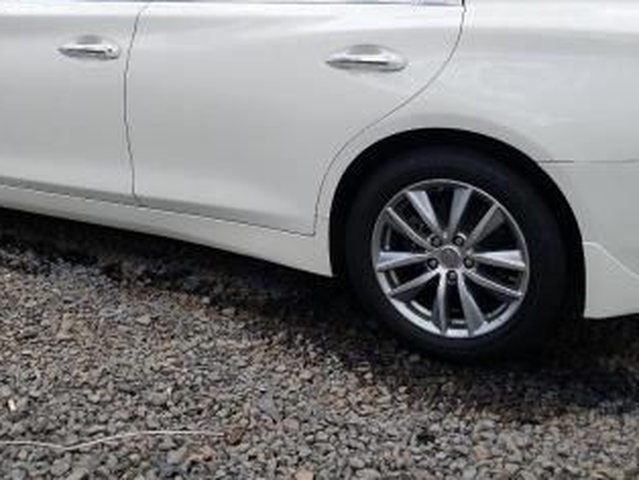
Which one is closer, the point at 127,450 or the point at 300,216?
the point at 127,450

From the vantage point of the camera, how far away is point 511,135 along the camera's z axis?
354 cm

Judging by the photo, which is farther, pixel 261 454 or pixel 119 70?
pixel 119 70

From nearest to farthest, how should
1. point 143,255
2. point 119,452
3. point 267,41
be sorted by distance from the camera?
point 119,452 → point 267,41 → point 143,255

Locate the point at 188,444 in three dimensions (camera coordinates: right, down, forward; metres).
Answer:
(-0.38, 0.59, 3.39)

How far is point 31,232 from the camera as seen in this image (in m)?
5.15

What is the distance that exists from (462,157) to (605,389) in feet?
2.93

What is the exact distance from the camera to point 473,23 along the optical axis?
3635 millimetres

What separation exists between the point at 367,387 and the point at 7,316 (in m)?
1.38

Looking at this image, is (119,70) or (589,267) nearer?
(589,267)

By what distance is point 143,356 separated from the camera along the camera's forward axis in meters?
3.94

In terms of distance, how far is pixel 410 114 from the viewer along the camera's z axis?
12.1 feet

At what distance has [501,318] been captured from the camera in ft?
12.3

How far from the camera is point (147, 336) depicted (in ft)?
13.5

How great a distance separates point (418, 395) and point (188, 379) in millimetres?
745

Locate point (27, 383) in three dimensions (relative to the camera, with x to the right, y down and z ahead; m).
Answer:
(-0.93, 0.46, 3.71)

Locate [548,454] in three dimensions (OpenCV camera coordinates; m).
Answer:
(0.66, 0.62, 3.38)

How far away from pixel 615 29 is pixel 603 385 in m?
1.17

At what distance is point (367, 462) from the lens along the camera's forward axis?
3323 mm

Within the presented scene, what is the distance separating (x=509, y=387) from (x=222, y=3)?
1.67m

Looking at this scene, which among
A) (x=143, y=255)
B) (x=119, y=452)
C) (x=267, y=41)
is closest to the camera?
(x=119, y=452)

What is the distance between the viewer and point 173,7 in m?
4.18

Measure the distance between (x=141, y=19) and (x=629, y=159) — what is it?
1.84 m
